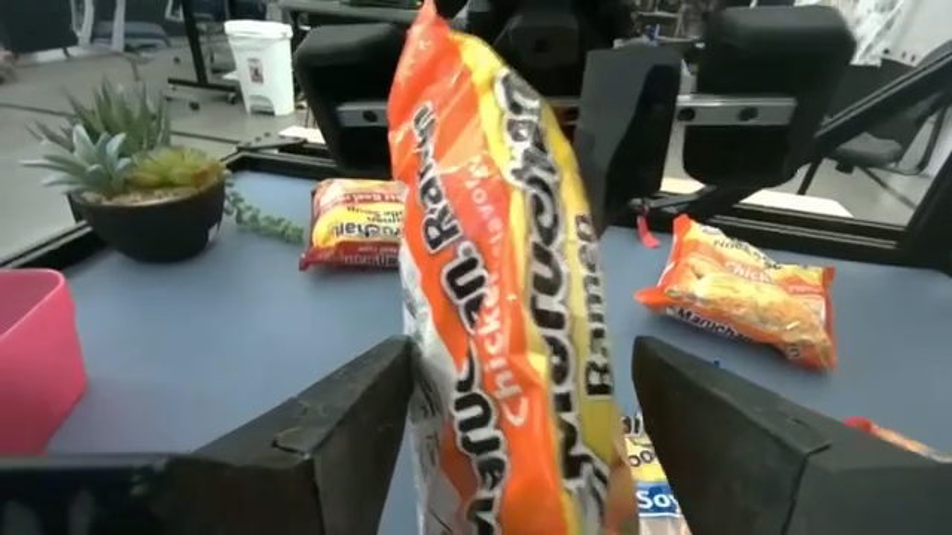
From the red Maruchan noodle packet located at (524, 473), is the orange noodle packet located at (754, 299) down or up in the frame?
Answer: Up
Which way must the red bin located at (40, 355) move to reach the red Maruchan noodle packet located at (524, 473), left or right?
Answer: Right
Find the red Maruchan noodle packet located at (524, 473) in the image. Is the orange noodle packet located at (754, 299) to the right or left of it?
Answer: Right
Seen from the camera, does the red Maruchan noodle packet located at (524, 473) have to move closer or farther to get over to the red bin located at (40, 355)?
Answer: Farther
